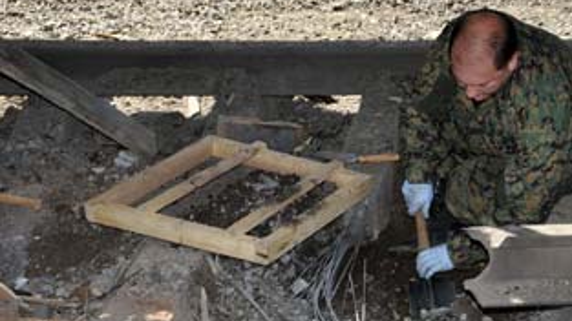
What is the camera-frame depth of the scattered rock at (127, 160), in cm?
743.0
